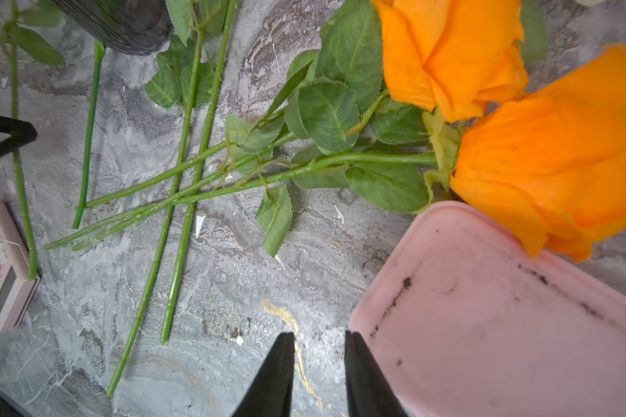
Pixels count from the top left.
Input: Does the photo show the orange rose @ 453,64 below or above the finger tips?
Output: Above.
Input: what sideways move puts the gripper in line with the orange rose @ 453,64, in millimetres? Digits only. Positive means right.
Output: +49
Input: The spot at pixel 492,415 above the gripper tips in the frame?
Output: No.
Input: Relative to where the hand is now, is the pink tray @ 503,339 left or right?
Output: right
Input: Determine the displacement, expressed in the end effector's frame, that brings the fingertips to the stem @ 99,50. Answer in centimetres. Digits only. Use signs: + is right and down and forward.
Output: -24.9, -11.8, +24.4
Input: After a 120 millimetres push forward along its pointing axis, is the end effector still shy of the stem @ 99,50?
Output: Yes.
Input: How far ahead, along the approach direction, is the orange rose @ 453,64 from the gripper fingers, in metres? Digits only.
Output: 0.040
